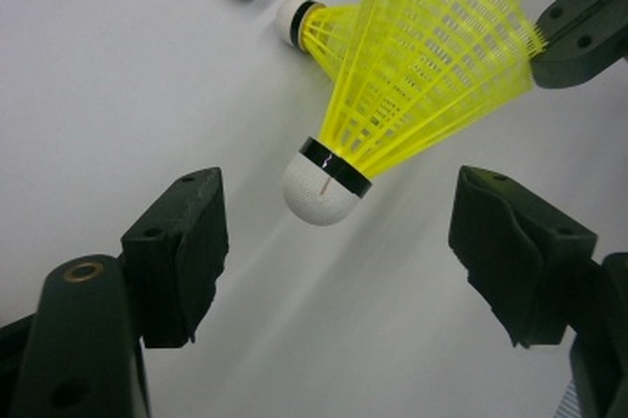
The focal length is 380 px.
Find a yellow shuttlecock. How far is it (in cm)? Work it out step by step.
Location: (435, 65)
Opposite edges: (352, 31), (432, 146)
Apparent size = √((432 − 352)² + (146 − 31)²) = 140 px
Real size ≈ 4.0 cm
Distance = focal length × real size ÷ apparent size = 380 × 4.0 ÷ 140 = 10.9 cm
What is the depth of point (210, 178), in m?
0.100
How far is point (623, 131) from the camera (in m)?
0.239
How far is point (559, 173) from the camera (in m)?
0.226
